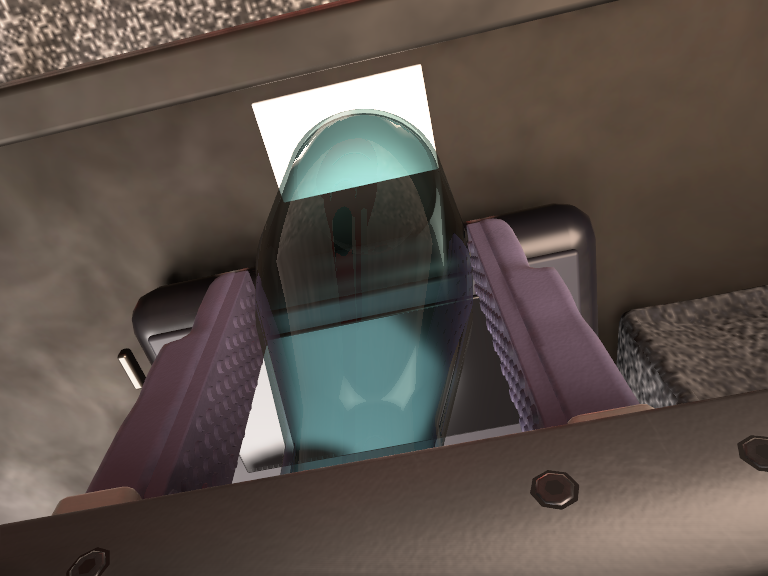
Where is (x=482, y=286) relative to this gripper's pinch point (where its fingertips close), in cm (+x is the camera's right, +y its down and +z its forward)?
(2.9, 0.2, -1.8)

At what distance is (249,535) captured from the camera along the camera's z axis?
61 millimetres

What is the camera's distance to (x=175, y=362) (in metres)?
0.12

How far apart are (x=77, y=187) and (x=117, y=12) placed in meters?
0.80

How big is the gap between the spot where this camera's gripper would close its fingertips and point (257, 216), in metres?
0.18

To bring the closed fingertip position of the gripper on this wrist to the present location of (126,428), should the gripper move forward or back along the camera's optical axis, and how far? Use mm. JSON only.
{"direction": "back", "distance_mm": 51}

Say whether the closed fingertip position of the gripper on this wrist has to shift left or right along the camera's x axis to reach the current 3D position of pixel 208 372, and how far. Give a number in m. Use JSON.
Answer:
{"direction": "left", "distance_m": 0.029}

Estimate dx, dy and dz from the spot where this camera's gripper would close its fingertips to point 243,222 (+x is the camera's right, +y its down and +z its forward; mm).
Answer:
(-73, -34, 163)

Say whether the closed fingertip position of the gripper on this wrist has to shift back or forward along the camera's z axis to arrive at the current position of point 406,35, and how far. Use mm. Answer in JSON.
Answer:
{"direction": "forward", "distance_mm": 103}

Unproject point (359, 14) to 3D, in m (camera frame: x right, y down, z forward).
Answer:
(-0.011, -0.121, 0.250)

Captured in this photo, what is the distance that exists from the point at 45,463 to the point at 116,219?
208 millimetres

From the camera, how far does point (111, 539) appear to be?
6.4 cm

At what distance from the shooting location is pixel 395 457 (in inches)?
2.58

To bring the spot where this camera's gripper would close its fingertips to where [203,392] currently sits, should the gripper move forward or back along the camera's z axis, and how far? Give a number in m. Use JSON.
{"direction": "back", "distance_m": 0.045}

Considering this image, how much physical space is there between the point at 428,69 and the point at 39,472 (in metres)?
0.38

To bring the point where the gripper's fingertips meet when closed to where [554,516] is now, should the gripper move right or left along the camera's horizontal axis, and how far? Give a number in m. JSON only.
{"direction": "right", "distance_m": 0.022}

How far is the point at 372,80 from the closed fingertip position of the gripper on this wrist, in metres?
0.16

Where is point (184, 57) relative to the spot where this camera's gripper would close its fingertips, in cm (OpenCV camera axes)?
(-8.5, -10.2, 10.4)

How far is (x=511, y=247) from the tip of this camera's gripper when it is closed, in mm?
42

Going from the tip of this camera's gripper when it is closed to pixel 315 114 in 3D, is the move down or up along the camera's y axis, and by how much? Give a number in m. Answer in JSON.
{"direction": "up", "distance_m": 0.085}
